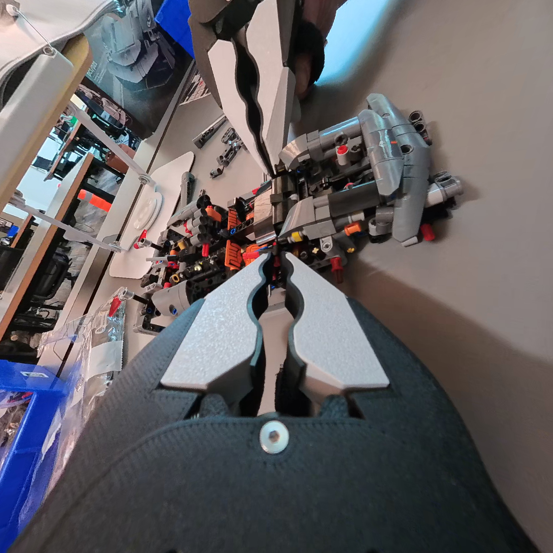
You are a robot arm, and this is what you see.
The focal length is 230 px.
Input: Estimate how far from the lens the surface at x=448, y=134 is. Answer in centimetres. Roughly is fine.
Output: Approx. 15cm
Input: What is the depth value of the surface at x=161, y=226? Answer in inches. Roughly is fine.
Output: Approx. 14in
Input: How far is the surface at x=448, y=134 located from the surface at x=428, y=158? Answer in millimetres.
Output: Approx. 46mm
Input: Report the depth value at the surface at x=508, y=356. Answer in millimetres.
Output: Approx. 98mm
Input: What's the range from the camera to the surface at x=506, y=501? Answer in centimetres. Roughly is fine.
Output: Approx. 9cm
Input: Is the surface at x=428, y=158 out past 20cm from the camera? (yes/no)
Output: No
